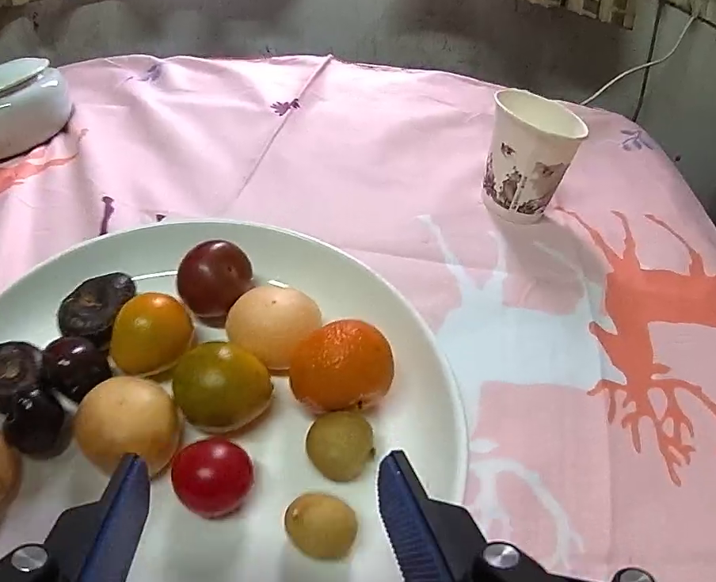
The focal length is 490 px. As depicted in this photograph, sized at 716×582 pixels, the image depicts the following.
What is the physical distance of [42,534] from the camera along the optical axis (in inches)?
6.14

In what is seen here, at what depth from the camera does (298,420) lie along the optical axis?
0.709 feet

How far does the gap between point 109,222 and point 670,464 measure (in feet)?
1.260

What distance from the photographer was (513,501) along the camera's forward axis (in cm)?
19.8

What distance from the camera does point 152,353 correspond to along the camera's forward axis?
0.678ft

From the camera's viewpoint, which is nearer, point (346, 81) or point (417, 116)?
point (417, 116)

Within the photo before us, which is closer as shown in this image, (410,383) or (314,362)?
(314,362)

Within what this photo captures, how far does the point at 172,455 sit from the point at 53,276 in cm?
13.4

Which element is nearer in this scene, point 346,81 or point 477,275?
point 477,275

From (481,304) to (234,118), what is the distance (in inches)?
11.94

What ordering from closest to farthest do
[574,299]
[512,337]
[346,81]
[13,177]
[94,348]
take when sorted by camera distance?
[94,348] → [512,337] → [574,299] → [13,177] → [346,81]

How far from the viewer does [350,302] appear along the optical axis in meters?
0.250

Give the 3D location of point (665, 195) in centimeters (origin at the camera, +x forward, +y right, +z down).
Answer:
(40.4, 30.6, -9.8)

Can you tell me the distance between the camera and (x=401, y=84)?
0.527 meters

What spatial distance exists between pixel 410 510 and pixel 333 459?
96 millimetres

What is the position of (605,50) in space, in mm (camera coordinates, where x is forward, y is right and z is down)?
(869, 559, -524)

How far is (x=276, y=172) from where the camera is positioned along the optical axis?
380mm

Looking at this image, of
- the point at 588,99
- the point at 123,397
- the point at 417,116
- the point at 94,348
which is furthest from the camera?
the point at 588,99

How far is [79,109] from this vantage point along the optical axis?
0.463 meters

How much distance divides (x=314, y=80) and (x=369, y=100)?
7.1 centimetres

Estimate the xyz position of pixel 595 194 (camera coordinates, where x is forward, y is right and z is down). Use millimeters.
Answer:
(393, 214, -88)

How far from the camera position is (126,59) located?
0.585 m

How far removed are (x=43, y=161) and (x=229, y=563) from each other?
0.415 m
